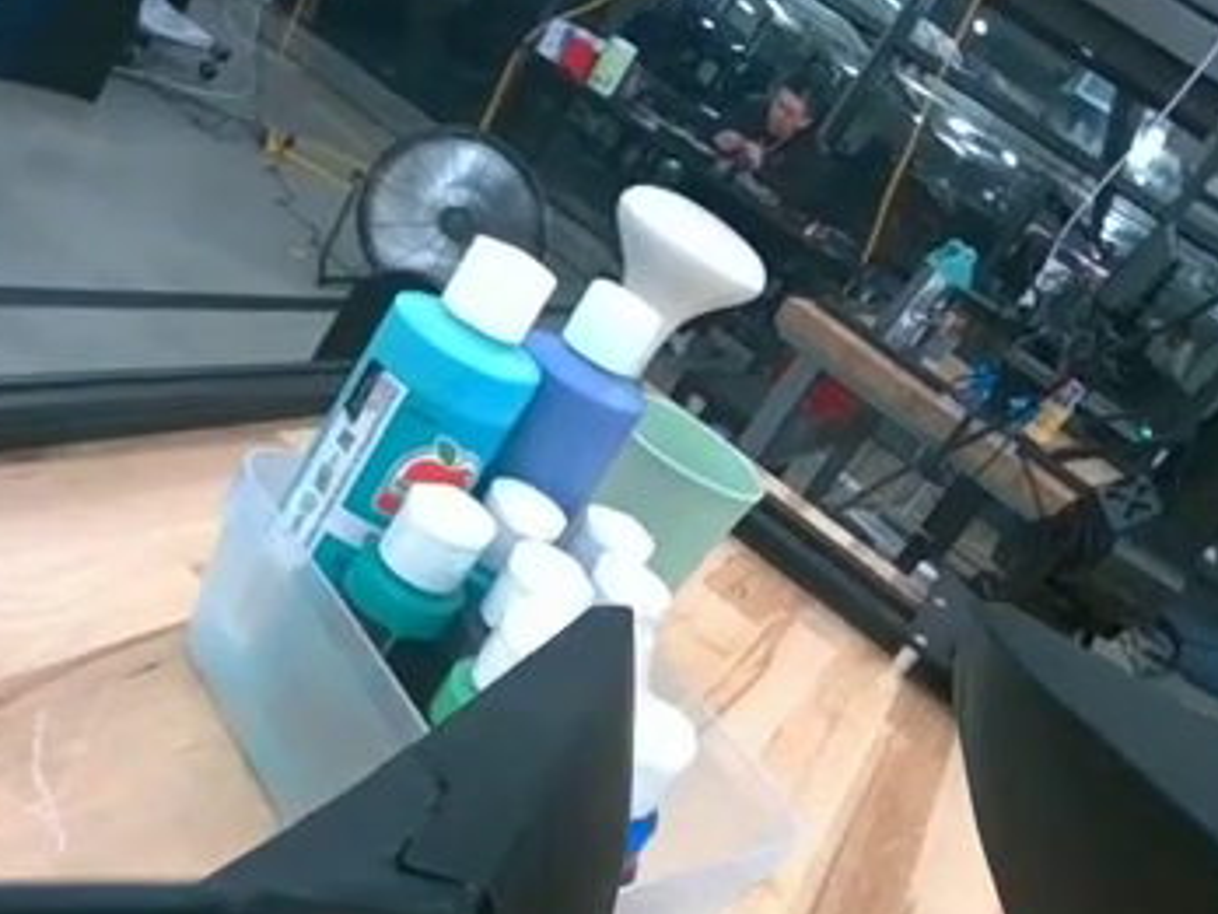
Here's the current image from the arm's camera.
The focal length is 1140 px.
Prompt: What's the distance between the cap at x=498, y=292 and the bottle at x=442, y=386 in millimeters?
Response: Roughly 32 millimetres.

Prompt: need width of the cap at x=498, y=292
Report lengths in millimeters.
Response: Something like 27 millimetres.

Prompt: depth of the cap at x=498, y=292
Report lengths in millimeters.
Response: The cap at x=498, y=292 sits about 332 millimetres away.

